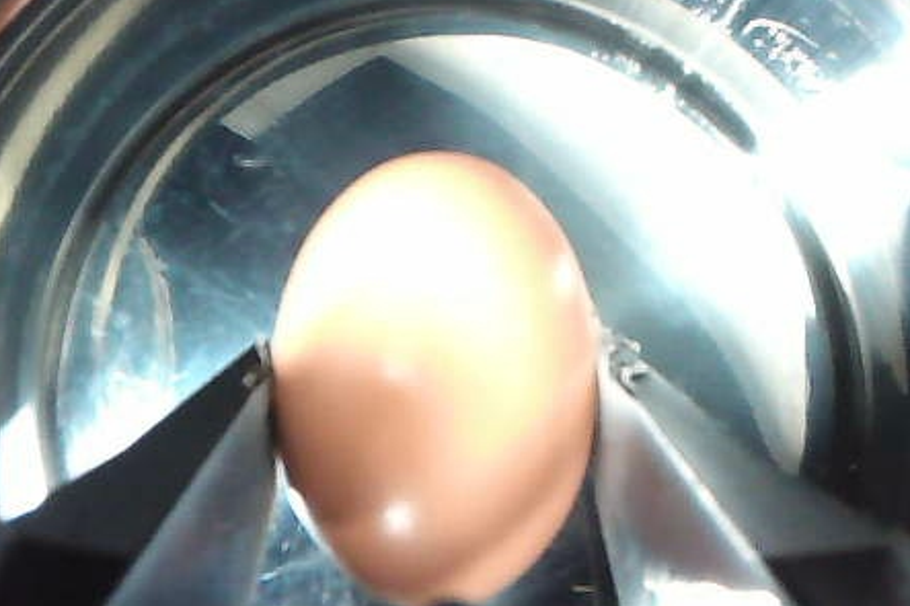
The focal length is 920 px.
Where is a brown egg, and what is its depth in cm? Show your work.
Position in the image: (436, 342)
Opposite edges: (274, 387), (594, 371)
Span in the image = sqrt((594 - 274)**2 + (387 - 371)**2) = 320 px
Actual span ~ 4.0 cm
Distance from the camera = focal length * actual span / span in the image = 920 * 4.0 / 320 = 11.5 cm
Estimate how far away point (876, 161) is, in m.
0.150
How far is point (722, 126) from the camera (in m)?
0.174
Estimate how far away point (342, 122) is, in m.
0.180
